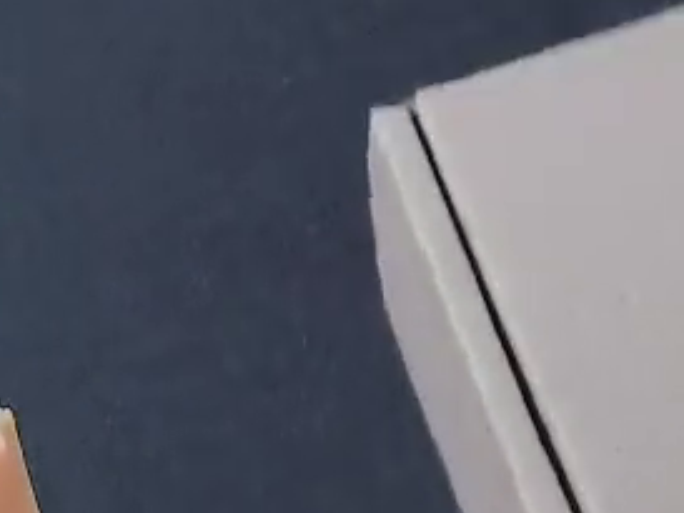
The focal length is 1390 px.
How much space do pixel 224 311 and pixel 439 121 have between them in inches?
4.14

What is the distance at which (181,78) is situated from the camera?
12.81 inches

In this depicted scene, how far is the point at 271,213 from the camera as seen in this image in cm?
31.3

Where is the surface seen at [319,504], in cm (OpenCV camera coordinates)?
(-0.6, 5.3, 29.1)

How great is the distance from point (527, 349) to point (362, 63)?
0.454 feet

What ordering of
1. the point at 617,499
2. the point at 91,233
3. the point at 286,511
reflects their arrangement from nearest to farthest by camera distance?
1. the point at 617,499
2. the point at 286,511
3. the point at 91,233

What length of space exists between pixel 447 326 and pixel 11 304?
13.2 cm

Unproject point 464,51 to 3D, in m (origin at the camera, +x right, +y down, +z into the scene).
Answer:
(0.029, -0.049, 0.326)

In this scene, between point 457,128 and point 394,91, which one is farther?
point 394,91

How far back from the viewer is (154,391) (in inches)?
11.81

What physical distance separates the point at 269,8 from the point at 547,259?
146mm

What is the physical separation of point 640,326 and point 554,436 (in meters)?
0.021

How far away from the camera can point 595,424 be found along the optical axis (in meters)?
0.199

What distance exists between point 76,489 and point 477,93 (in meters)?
0.135

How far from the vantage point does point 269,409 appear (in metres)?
0.298

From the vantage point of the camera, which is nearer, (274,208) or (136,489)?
(136,489)

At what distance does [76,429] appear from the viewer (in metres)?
0.297

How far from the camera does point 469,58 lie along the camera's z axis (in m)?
0.325

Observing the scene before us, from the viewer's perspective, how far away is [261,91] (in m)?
0.324

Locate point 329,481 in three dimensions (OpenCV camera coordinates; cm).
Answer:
(-0.3, 4.8, 29.2)

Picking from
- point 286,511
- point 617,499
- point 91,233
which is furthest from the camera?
point 91,233

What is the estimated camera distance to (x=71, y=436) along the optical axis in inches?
11.68
